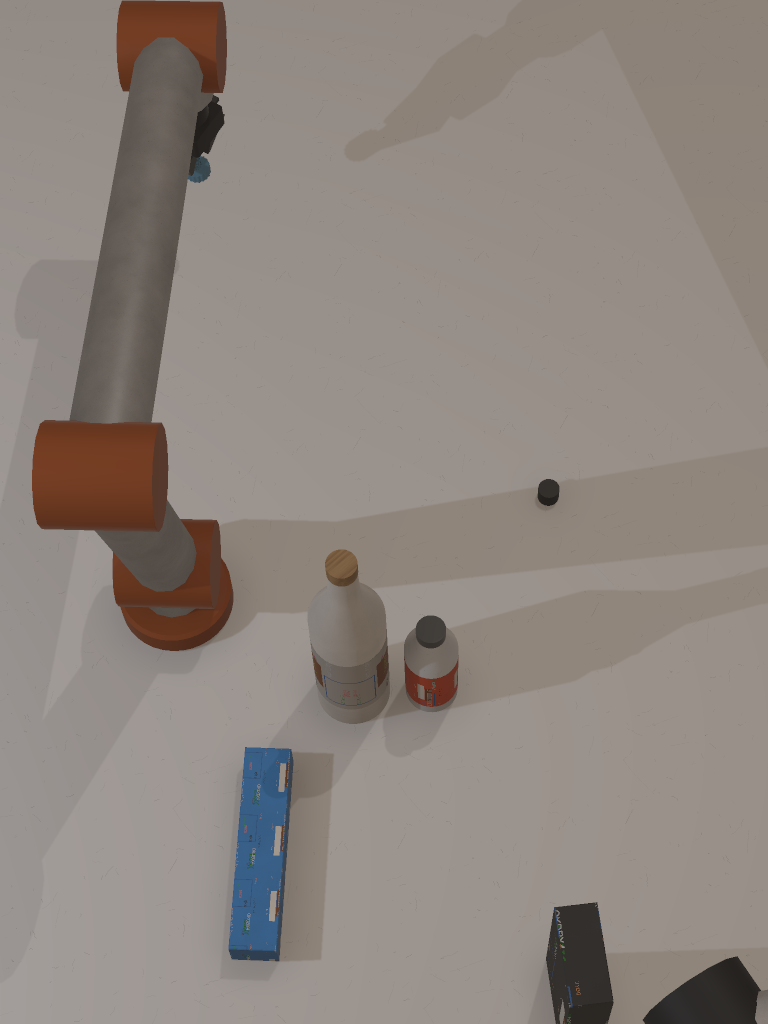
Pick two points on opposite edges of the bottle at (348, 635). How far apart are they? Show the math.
Physical size ~ 7.3 cm
Endpoints: (310, 639), (386, 633)
Size in the image = sqrt((386 - 310)**2 + (639 - 633)**2) = 76 px
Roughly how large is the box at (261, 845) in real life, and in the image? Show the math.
Physical size ~ 21.2 cm
Endpoints: (253, 959), (268, 748)
Size in the image = sqrt((268 - 253)**2 + (959 - 748)**2) = 212 px
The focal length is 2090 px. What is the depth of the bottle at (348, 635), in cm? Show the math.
Depth = focal length * physical size / size in the image = 2090 * 7.3 / 76 = 200.8 cm
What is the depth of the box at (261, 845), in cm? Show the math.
Depth = focal length * physical size / size in the image = 2090 * 21.2 / 212 = 209.0 cm
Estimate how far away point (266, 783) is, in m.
2.101
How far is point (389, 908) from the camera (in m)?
2.077
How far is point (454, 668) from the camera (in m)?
2.102
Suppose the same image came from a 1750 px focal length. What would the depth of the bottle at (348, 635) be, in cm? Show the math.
Depth = focal length * physical size / size in the image = 1750 * 7.3 / 76 = 168.1 cm
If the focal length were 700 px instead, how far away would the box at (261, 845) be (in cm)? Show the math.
Depth = focal length * physical size / size in the image = 700 * 21.2 / 212 = 70.0 cm
